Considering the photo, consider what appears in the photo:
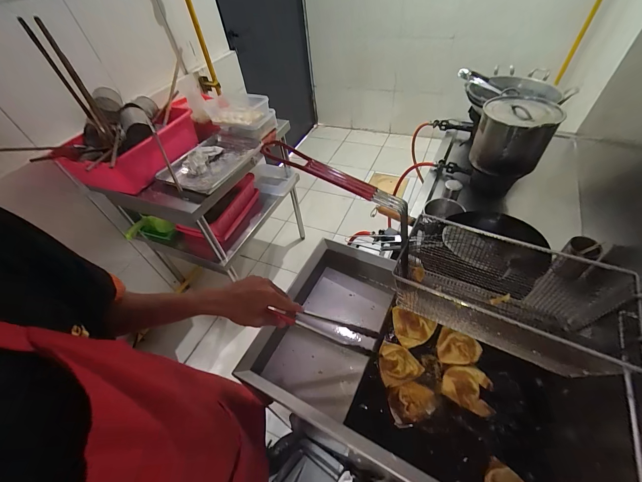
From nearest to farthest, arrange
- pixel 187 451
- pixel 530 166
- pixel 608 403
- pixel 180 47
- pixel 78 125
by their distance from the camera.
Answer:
pixel 187 451
pixel 608 403
pixel 78 125
pixel 530 166
pixel 180 47

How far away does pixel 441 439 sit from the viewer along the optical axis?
581 millimetres

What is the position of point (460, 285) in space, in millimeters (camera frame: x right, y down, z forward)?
(300, 96, 598)

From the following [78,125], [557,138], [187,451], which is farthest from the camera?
[557,138]

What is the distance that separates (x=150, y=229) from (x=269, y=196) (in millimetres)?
554

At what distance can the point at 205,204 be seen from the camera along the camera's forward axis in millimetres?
960

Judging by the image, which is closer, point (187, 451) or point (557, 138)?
point (187, 451)

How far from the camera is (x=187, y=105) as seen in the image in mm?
1110

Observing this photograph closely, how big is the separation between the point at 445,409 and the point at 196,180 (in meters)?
1.03

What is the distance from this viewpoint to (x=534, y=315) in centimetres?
53.7

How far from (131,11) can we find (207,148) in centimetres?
47.9

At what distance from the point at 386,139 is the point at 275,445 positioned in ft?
7.54

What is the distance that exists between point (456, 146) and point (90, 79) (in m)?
1.60

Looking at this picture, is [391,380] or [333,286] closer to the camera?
[391,380]

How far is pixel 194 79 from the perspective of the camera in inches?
50.98

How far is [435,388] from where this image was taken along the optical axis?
0.64m

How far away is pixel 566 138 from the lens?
1.26m

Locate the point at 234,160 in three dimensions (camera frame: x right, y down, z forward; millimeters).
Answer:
(-351, -327, 1127)

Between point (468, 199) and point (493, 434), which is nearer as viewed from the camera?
point (493, 434)

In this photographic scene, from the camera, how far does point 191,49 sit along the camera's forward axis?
121.1cm

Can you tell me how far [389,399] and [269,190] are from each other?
1074 millimetres

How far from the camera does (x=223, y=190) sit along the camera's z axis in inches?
39.58

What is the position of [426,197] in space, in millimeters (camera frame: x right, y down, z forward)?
(482, -201, 1276)
